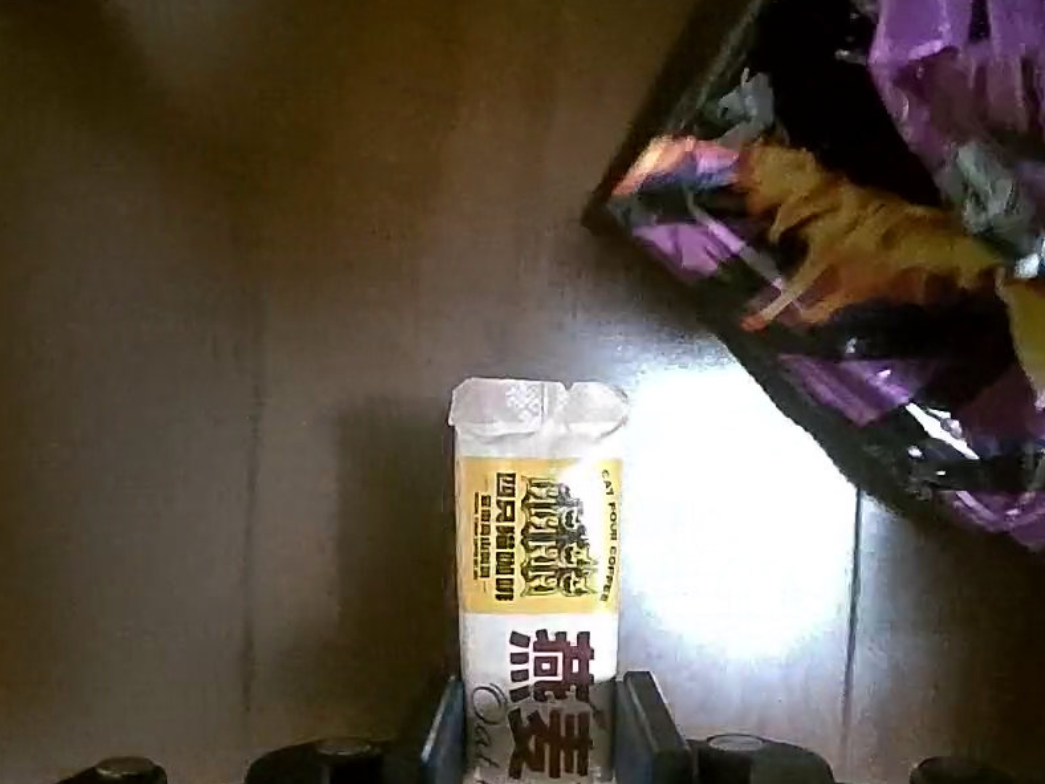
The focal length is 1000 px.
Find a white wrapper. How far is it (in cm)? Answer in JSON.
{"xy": [536, 449], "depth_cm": 12.7}
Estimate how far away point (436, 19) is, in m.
0.219
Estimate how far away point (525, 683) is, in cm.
13.0
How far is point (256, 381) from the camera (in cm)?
21.2
